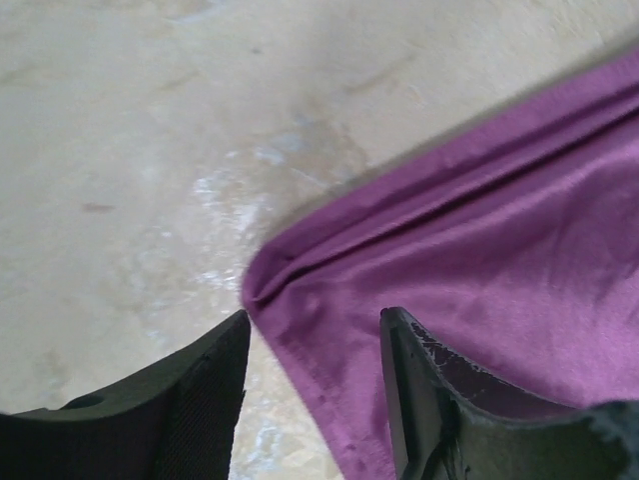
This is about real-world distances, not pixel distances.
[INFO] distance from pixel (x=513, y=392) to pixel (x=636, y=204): 16cm
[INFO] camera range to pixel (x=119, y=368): 23cm
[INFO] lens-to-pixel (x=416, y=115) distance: 19cm
